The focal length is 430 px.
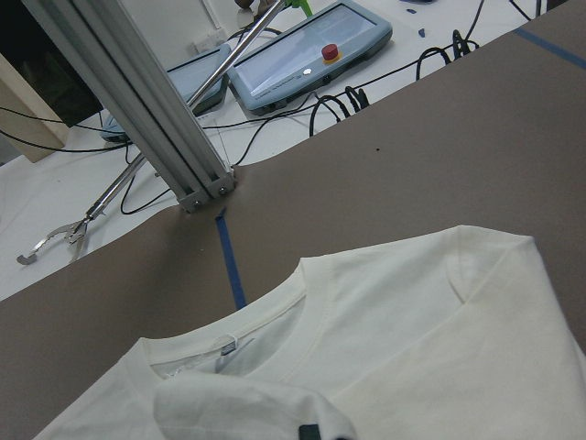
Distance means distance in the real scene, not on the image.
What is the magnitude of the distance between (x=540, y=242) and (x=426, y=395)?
0.145m

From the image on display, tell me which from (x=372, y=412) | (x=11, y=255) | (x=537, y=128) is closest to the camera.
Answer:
(x=372, y=412)

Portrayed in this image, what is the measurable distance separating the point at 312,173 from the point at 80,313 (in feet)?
0.961

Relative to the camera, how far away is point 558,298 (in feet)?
0.945

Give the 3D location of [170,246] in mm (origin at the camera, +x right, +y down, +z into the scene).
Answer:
(-136, 26, 474)

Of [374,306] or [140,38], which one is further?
[140,38]

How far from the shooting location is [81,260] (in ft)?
1.708

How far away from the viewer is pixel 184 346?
1.238 ft

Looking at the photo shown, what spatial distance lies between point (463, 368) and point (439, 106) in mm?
289

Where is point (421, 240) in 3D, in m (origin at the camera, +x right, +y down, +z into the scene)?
(0.105, 0.015, 0.349)

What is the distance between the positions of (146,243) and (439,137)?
0.341 metres

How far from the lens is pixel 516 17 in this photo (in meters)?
0.693

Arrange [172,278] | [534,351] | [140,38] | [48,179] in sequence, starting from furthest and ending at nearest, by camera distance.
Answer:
[48,179] > [172,278] > [140,38] > [534,351]

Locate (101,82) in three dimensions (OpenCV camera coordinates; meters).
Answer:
(-0.170, -0.124, 0.377)

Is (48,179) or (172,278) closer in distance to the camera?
(172,278)

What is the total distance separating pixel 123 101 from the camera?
15.45 inches

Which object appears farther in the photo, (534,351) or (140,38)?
(140,38)

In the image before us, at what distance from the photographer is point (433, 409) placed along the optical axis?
269 mm

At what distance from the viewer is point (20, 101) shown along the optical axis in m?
0.961

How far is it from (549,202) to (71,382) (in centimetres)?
44.8

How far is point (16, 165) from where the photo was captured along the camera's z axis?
1085mm

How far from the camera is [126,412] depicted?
0.353 m

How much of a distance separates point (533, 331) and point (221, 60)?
2.850 ft
